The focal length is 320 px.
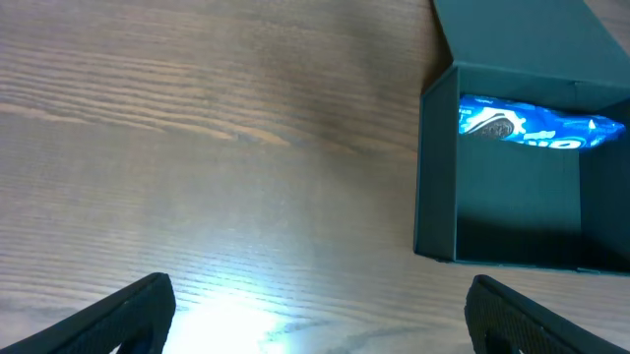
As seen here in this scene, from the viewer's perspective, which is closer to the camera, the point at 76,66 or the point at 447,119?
the point at 447,119

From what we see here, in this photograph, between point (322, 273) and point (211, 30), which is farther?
point (211, 30)

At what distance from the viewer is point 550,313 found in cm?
6.9

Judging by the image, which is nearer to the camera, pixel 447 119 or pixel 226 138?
pixel 447 119

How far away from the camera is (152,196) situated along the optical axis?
335mm

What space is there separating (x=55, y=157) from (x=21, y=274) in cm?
12.1

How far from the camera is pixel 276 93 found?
1.178 feet

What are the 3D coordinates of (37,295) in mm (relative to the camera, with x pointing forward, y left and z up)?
(315, 278, -118)

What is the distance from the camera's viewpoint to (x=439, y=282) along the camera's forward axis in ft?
1.14

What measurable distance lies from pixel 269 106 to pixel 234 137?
51mm

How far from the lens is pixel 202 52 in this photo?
1.175 ft

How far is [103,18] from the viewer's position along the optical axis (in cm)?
35.4

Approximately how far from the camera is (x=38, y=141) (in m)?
0.33

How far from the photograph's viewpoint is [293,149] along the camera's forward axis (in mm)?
353

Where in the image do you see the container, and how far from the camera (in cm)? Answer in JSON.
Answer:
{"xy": [522, 206], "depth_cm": 36.2}

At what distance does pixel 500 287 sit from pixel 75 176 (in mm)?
392

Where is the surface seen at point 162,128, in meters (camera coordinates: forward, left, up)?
(0.345, 0.167, 0.053)

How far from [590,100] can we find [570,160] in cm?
8.0
